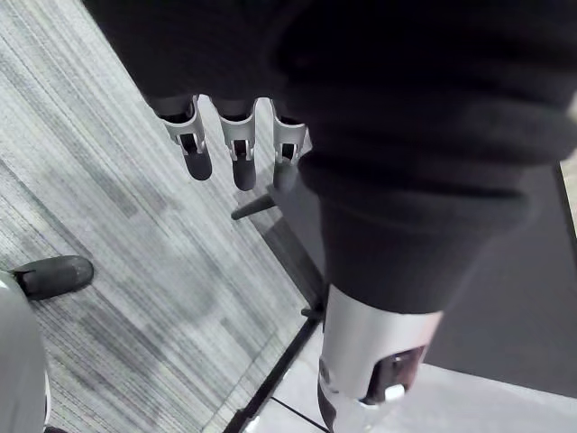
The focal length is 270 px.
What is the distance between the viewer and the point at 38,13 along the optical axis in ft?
1.71

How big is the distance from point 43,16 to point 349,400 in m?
0.83

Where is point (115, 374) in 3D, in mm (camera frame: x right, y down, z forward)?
(-361, 302, 543)

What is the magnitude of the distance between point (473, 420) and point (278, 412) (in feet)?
1.39

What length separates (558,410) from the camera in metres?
0.39

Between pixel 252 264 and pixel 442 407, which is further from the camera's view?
pixel 252 264

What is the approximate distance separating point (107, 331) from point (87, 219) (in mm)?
228

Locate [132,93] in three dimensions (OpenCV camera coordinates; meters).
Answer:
(-0.370, -0.296, 0.614)

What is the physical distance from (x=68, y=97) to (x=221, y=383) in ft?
2.32

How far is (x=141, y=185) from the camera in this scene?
1.988ft

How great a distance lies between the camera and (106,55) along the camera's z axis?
590mm

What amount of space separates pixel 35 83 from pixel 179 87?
681 millimetres

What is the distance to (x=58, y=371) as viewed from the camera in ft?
1.61

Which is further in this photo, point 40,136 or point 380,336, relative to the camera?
point 40,136

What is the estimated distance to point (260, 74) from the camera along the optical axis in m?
0.06

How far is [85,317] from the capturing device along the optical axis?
0.52 meters

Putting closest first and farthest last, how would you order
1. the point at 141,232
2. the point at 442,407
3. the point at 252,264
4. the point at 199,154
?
1. the point at 199,154
2. the point at 442,407
3. the point at 141,232
4. the point at 252,264

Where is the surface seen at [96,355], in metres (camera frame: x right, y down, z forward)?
(-0.388, 0.257, 0.528)

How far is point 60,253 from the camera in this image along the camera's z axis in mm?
516

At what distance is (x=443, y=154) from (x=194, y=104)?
0.356ft

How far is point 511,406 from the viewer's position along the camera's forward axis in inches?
16.80

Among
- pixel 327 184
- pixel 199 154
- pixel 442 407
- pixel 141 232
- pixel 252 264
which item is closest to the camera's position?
pixel 327 184

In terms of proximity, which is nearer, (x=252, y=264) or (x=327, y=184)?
(x=327, y=184)
